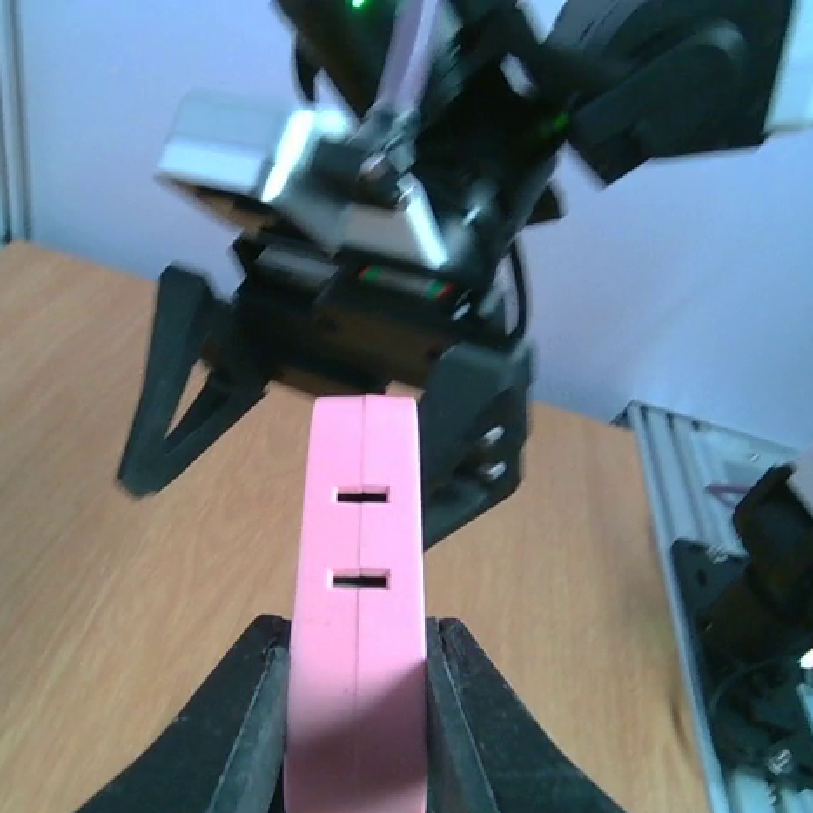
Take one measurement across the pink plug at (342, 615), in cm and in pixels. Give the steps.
True size ≈ 1.6 cm
Opposite edges: (293, 615), (423, 615)
Size in the image = 423 − 293 = 130 px
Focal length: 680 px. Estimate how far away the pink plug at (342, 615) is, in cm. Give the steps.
Distance from the camera = focal length × true size / size in the image = 680 × 1.6 / 130 = 8.4 cm
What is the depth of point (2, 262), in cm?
69.9
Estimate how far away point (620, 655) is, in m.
0.479
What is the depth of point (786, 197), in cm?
60.8
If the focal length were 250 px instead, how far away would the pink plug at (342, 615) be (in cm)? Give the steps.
Distance from the camera = focal length × true size / size in the image = 250 × 1.6 / 130 = 3.1 cm
